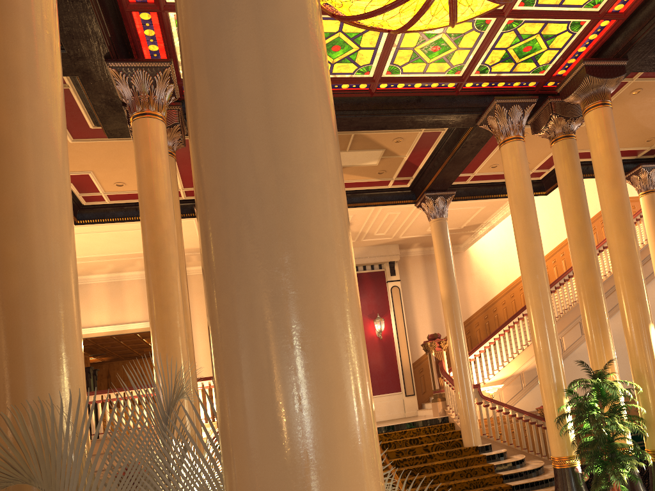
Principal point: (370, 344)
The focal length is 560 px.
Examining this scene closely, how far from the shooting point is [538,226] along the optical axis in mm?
7726

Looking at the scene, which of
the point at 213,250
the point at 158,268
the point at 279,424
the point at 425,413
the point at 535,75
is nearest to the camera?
the point at 279,424

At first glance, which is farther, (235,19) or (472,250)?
(472,250)

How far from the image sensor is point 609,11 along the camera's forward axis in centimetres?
666

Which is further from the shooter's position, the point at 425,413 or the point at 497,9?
the point at 425,413

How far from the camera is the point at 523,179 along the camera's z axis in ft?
25.4

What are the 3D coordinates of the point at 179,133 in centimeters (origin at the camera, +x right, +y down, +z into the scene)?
(-239, -259, 683)

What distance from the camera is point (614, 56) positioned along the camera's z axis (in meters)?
7.25

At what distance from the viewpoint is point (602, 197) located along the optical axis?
718 centimetres

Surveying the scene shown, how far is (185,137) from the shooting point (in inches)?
286

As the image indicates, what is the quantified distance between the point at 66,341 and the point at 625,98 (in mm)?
9468

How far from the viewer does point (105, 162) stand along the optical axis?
8463 millimetres

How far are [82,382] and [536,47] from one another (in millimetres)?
7228

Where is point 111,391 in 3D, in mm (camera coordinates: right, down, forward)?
(-4865, 884, 10444)

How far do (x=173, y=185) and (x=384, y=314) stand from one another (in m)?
9.28

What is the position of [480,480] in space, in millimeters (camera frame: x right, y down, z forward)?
(1864, 2290, 9366)

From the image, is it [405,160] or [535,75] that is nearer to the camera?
[535,75]

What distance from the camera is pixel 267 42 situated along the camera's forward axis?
119cm

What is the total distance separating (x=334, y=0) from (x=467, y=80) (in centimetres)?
275

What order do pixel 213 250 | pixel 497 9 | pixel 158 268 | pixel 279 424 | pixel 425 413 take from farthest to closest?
pixel 425 413
pixel 497 9
pixel 158 268
pixel 213 250
pixel 279 424

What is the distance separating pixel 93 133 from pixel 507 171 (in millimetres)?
5774

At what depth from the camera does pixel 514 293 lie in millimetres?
16735

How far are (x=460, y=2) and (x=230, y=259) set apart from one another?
17.7 feet
